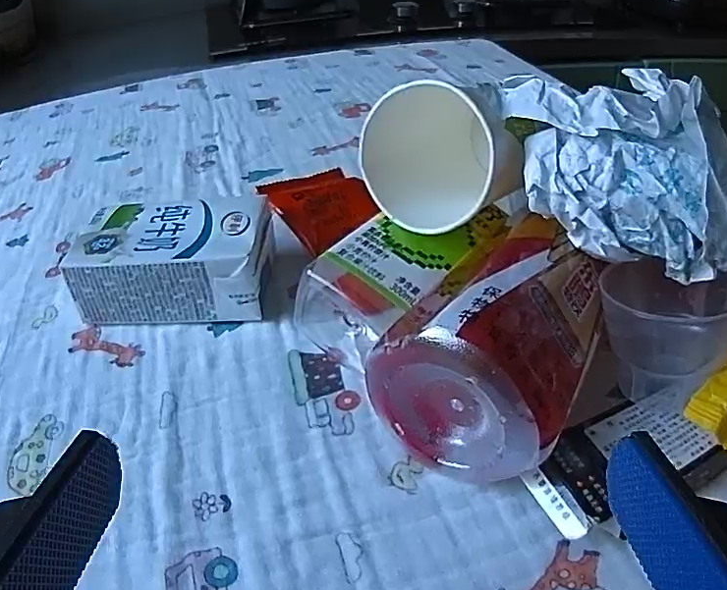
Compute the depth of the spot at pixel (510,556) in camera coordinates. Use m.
0.201
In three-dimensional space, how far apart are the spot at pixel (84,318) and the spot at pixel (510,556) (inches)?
9.7
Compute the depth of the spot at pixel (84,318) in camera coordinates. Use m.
0.310
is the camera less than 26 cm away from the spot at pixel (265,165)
no
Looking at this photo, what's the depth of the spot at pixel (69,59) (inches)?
34.7
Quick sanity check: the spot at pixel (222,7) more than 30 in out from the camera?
yes
